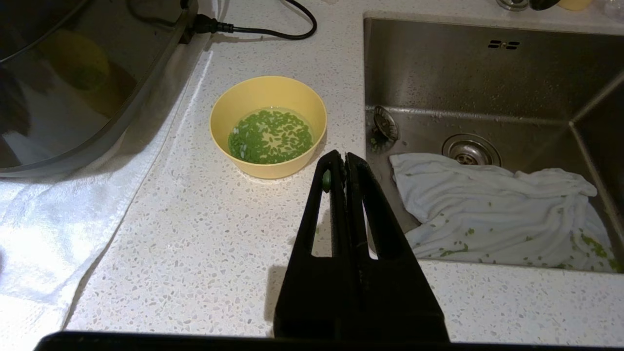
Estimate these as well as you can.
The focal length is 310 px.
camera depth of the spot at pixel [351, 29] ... 433 millimetres
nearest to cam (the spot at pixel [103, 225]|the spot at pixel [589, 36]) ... the spot at pixel [103, 225]
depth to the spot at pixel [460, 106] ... 542 millimetres
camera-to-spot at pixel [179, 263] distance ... 270 millimetres
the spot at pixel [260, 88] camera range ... 321 millimetres
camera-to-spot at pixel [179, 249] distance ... 277 millimetres
